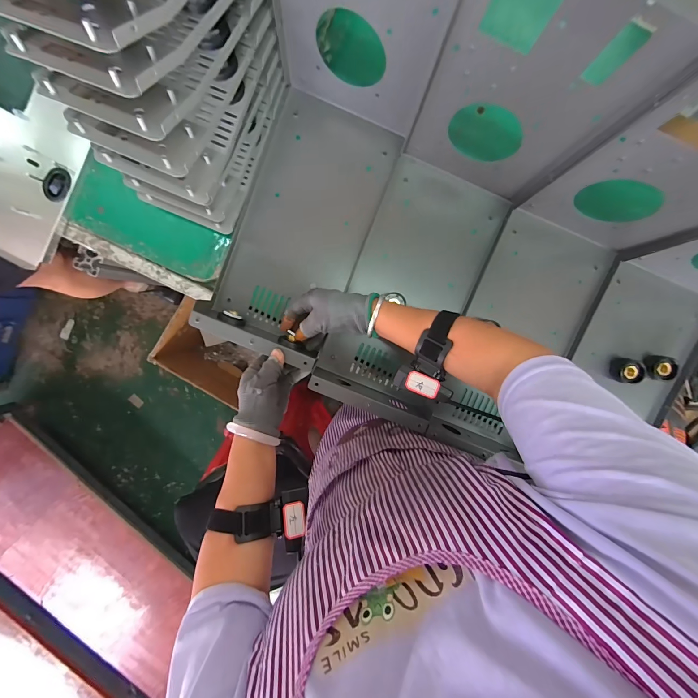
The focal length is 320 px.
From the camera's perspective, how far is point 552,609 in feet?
0.543

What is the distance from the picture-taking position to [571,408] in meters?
0.239

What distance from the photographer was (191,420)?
1262 mm

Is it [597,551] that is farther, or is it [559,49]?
[559,49]

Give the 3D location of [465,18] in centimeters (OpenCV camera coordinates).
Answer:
(10.0, -28.4, 27.2)

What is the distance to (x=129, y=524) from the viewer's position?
1194 millimetres

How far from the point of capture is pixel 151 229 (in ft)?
1.538

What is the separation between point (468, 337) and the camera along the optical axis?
0.329 m

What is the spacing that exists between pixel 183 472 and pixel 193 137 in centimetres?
128.7

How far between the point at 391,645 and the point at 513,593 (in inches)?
3.38

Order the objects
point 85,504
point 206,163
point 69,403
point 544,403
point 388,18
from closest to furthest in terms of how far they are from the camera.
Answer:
point 544,403
point 388,18
point 206,163
point 85,504
point 69,403

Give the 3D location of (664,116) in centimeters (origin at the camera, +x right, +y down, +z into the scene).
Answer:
(26.5, -19.6, 26.7)

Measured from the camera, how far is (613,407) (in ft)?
0.814

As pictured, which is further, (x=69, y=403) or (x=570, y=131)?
(x=69, y=403)

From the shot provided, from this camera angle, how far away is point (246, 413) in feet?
1.287

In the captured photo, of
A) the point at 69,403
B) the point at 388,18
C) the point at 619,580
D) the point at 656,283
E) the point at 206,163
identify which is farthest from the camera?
the point at 69,403

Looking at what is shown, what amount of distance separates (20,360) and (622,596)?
179.6 centimetres

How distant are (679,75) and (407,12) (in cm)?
23.5

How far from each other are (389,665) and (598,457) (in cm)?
18.3

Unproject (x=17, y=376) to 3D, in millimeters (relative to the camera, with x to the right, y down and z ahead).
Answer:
(-1307, 107, 1250)

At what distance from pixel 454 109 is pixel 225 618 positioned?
0.572 meters

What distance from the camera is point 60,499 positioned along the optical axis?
3.715 feet

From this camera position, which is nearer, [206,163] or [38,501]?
[206,163]
